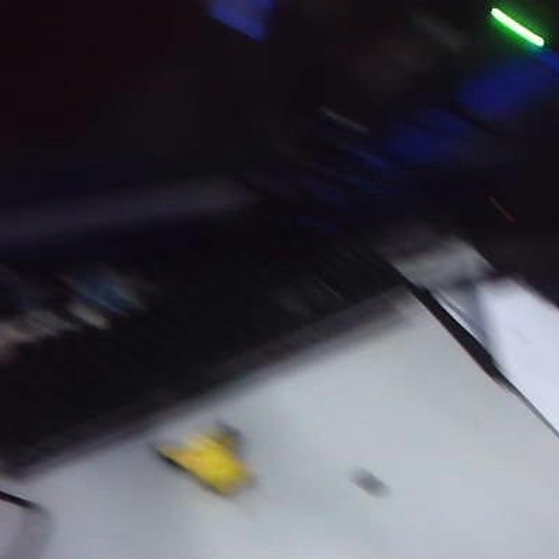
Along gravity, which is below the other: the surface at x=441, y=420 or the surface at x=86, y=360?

the surface at x=441, y=420

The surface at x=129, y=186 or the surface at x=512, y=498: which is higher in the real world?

the surface at x=129, y=186

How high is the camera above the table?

37.4cm

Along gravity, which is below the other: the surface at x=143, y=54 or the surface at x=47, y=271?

the surface at x=47, y=271

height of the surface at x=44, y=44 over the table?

28.9cm

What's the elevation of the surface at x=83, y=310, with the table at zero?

3.5cm

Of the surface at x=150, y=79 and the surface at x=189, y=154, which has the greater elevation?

the surface at x=150, y=79

